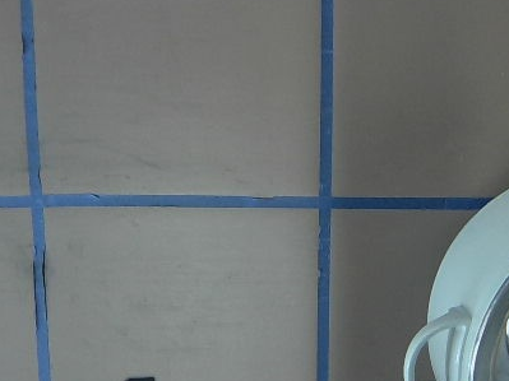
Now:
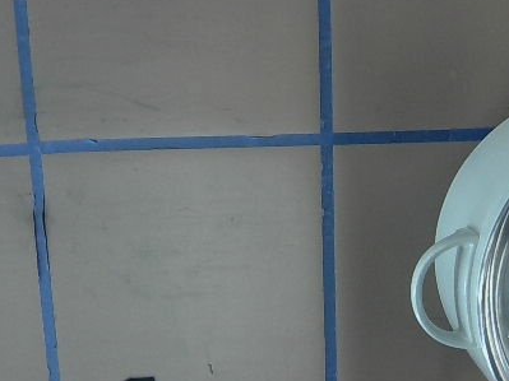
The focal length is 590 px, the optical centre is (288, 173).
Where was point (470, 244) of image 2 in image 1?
[462, 325]
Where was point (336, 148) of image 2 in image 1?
[334, 212]
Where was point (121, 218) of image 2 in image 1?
[120, 272]
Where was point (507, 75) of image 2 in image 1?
[502, 148]
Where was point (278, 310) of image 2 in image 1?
[272, 368]
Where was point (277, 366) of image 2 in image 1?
out of view
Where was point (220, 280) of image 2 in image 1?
[215, 337]
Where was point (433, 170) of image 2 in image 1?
[428, 236]
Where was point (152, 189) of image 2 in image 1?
[152, 245]
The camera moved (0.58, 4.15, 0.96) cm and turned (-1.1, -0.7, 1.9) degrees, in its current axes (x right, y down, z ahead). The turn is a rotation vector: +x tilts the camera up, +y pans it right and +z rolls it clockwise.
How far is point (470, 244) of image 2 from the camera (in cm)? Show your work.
Match in image 1: (462, 325)
Lens distortion: small
With the camera's turn undone = (462, 325) rotated by (1.1, 0.7, -1.9) degrees = (474, 308)
Disparity in y = 308 - 244 = 64 px
Pixels from centre = 308 - 173 = 135 px
Depth = (focal length * move down - pixels from centre * move ahead) / disparity = (590 * 4.15 - 135 * 0.96) / 64 = (2448.5 - 129.6) / 64 = 2318.9 / 64 = 36.2 cm
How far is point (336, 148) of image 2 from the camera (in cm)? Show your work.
Match in image 1: (334, 212)
Lens distortion: small
With the camera's turn undone = (334, 212) rotated by (1.1, 0.7, -1.9) degrees = (342, 199)
Disparity in y = 199 - 148 = 51 px
Pixels from centre = 199 - 173 = 26 px
Depth = (focal length * move down - pixels from centre * move ahead) / disparity = (590 * 4.15 - 26 * 0.96) / 51 = (2448.5 - 24.96) / 51 = 2423.54 / 51 = 47.5 cm
